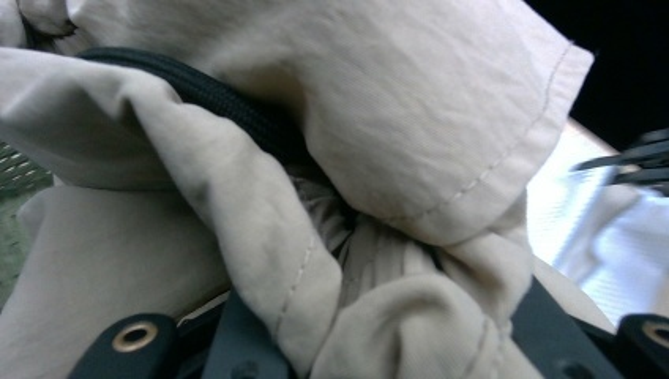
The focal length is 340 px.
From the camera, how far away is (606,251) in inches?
16.34

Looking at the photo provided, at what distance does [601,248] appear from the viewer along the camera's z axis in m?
0.417

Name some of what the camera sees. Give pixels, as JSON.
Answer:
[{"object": "beige cloth", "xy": [411, 119]}, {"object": "black zipper", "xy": [237, 111]}]

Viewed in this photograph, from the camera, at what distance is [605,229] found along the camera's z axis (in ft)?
1.426

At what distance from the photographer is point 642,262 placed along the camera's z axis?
0.416 meters
